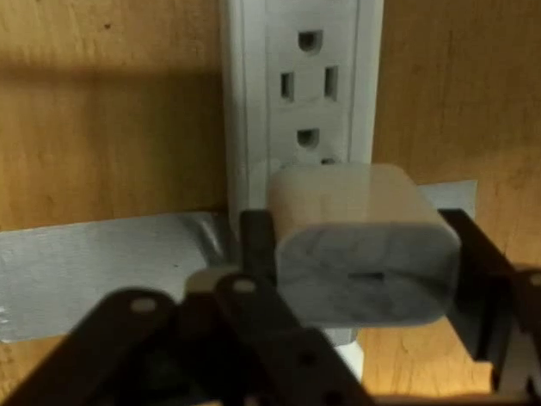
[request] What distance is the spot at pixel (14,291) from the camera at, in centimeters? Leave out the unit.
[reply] 22.6
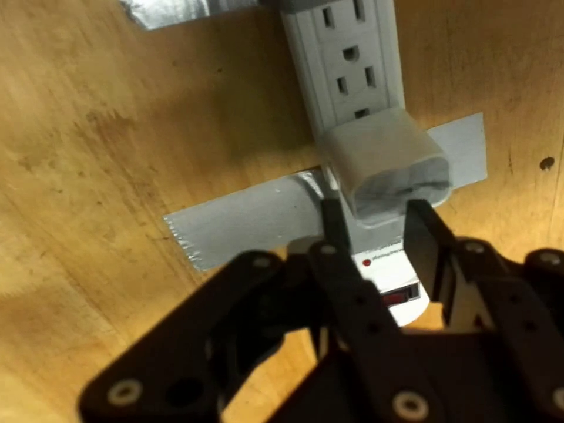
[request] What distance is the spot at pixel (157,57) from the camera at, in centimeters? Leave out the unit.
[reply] 19.8
